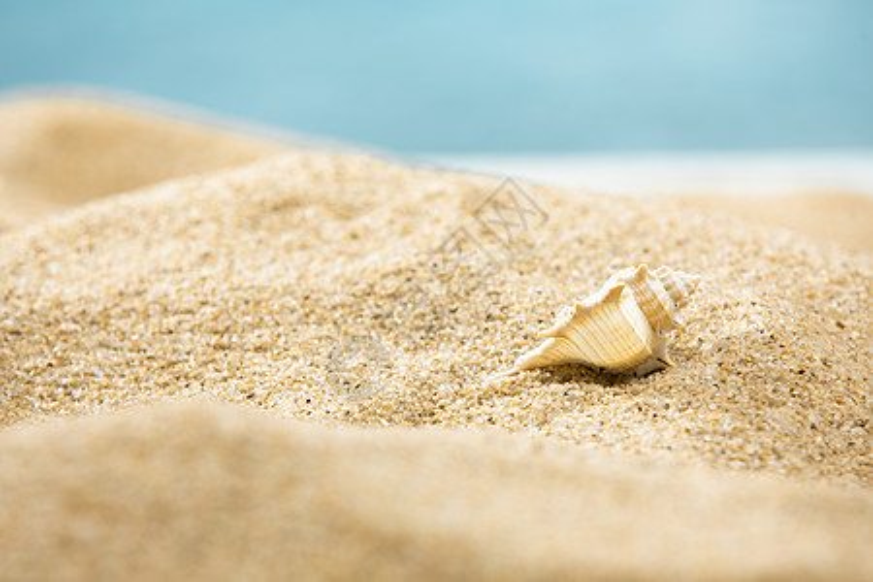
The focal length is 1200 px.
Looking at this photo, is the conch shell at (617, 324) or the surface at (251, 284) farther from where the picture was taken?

surface at (251, 284)

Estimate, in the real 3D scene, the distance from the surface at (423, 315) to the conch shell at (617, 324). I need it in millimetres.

62

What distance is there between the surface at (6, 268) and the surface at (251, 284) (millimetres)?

78

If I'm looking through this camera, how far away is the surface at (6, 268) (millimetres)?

346

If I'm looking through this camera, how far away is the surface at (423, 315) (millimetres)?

305

